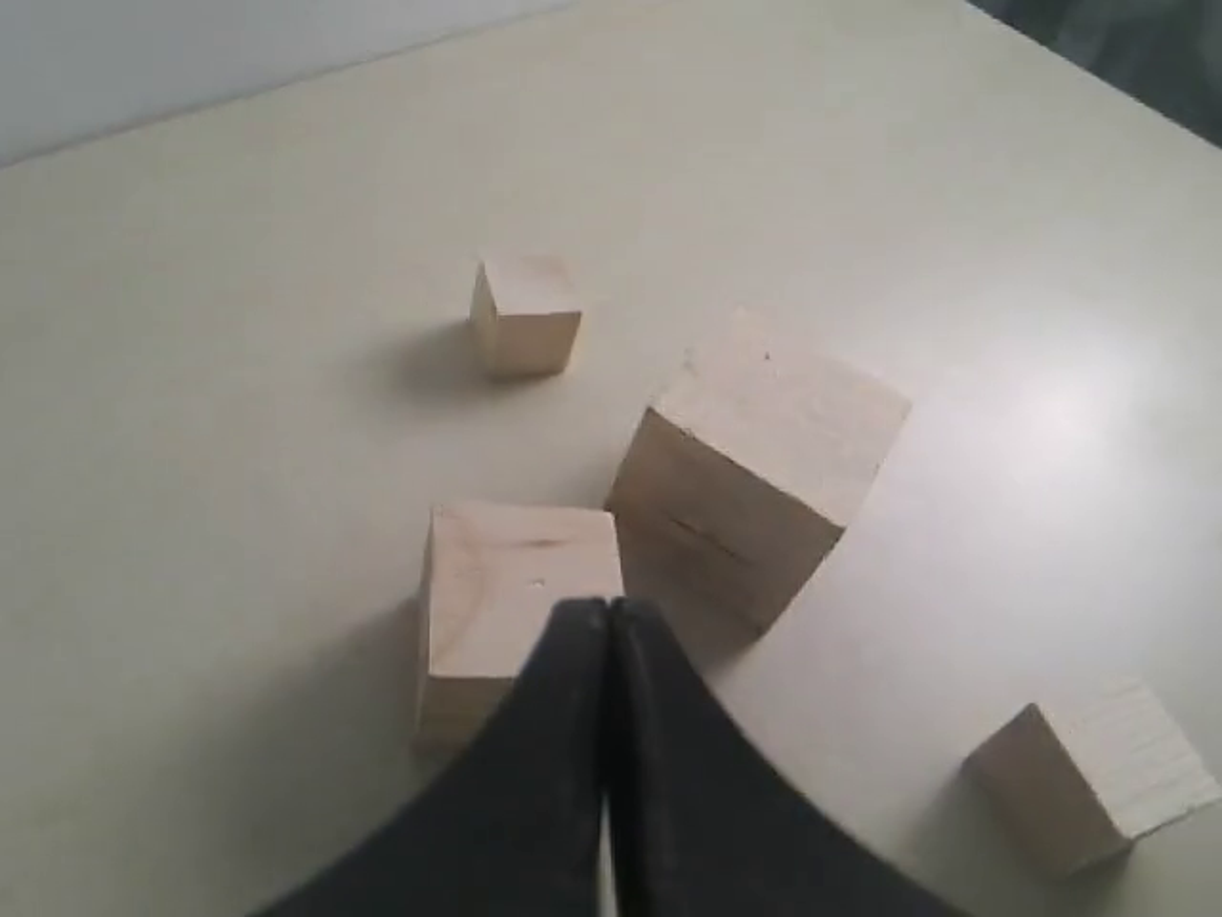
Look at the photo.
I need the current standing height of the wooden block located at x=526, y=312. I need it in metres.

Roughly 0.040 m.

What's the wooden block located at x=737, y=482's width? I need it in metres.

Roughly 0.078 m.

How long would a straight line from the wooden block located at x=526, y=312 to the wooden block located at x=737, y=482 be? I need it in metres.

Roughly 0.127 m.

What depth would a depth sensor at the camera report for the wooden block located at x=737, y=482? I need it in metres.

Roughly 0.328 m.

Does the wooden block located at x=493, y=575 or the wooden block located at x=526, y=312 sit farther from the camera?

The wooden block located at x=526, y=312.

